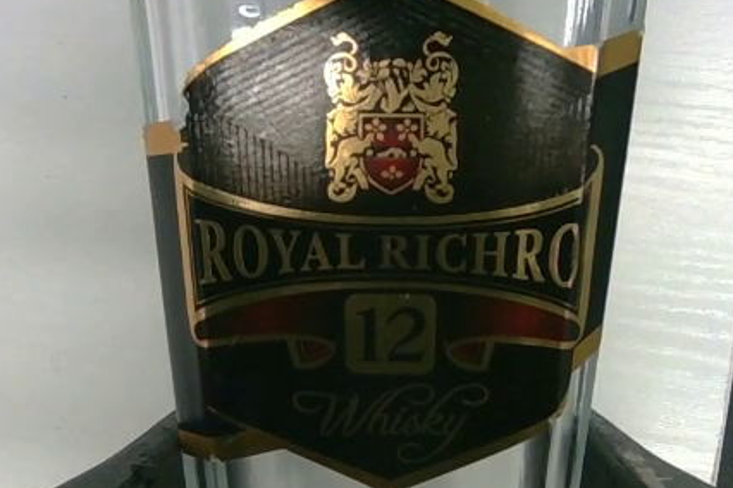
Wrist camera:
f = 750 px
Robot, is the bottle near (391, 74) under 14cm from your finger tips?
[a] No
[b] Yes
[b] Yes
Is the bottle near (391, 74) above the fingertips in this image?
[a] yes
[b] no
[a] yes
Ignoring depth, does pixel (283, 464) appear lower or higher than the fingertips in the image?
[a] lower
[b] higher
[a] lower
